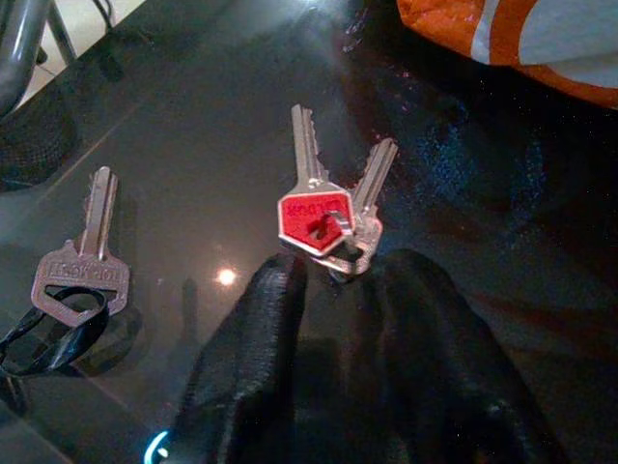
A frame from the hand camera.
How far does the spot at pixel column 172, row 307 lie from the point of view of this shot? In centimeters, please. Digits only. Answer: 12.1
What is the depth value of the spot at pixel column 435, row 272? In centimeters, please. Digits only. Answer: 9.4
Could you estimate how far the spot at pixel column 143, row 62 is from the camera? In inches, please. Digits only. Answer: 6.5
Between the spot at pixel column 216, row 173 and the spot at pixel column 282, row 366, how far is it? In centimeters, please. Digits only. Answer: 9.4
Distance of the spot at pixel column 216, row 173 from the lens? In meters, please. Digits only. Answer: 0.143
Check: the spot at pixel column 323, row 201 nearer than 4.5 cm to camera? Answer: nope
